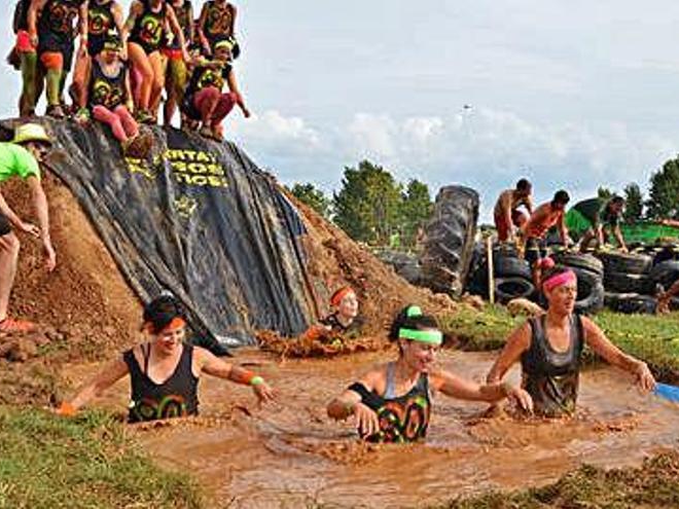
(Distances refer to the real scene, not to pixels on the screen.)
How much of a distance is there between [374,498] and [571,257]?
10.7 meters

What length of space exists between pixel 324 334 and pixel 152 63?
444cm

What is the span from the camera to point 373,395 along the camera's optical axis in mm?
5457

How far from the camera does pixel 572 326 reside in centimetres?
642

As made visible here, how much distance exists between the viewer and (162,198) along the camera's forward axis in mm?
10380

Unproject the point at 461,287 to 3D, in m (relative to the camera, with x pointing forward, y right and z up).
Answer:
(14.88, 2.00, -0.54)

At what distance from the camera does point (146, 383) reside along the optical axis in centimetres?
587

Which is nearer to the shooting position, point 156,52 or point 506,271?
point 156,52

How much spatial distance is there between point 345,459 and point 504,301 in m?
10.2

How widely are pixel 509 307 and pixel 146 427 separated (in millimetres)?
8261

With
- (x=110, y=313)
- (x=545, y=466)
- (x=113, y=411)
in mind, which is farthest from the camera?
(x=110, y=313)

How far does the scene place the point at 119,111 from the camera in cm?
1058

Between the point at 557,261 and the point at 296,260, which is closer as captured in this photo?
the point at 296,260

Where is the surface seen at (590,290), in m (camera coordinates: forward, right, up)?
(13.97, 3.86, -0.56)

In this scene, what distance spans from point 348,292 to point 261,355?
1.24 m

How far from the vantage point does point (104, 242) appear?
975 centimetres

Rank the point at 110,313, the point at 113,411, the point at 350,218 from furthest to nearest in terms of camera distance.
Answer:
the point at 350,218, the point at 110,313, the point at 113,411

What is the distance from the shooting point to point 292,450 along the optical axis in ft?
18.4

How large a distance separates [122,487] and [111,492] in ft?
0.24

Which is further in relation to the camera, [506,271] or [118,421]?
[506,271]

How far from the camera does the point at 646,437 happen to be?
5912mm

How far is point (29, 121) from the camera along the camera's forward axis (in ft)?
33.6

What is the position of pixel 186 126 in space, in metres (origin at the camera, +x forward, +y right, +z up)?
(11.90, -2.01, 1.68)
